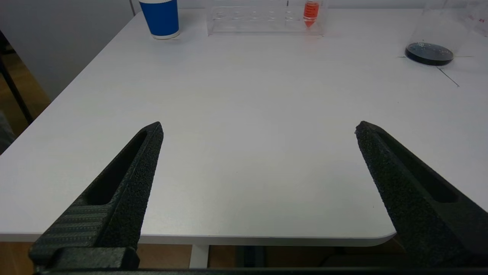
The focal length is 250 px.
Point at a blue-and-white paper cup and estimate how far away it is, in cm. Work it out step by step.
Pixel: (161, 25)
Opposite edges: (146, 20), (177, 17)
Size in pixels = √((177 − 146)² + (20 − 17)²) = 31 px
Physical size ≈ 6.1 cm
Distance = focal length × physical size ÷ size in pixels = 250 × 6.1 ÷ 31 = 49.2 cm
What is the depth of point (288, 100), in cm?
35.1
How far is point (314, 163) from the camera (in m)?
0.267
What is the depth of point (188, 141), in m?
0.294
